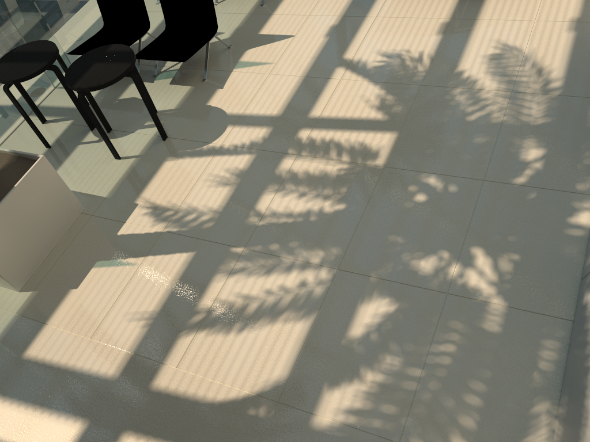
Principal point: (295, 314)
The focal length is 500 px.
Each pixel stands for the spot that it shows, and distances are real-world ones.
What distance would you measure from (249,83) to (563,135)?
3.12 m

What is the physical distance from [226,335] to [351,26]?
4.01 meters

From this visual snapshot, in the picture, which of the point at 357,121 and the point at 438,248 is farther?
the point at 357,121

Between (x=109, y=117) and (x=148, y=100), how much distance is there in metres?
1.01

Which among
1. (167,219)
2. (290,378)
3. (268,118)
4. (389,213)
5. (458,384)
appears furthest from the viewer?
(268,118)

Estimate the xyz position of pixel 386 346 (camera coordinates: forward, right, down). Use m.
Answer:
(3.38, 0.62, 0.21)

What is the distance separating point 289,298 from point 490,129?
2313 millimetres

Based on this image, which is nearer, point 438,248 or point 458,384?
point 458,384

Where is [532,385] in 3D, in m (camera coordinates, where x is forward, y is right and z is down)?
(3.05, 1.44, 0.43)

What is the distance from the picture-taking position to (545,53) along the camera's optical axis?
4.69 m

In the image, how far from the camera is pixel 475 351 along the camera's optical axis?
3239mm

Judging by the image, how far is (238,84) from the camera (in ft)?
17.7

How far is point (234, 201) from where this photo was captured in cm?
442

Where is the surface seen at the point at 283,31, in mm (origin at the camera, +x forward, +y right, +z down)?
(5782, -136, -3255)

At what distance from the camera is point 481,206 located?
3.87m

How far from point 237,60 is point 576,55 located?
11.2 ft

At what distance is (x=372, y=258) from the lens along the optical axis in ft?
12.5

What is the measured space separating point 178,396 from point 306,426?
94 cm

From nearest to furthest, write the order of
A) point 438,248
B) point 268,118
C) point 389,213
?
point 438,248 < point 389,213 < point 268,118

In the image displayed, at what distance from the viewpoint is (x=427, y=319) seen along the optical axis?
343 cm

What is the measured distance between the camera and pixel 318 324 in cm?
358

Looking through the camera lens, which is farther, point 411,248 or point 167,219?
point 167,219

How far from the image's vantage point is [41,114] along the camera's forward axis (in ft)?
18.6
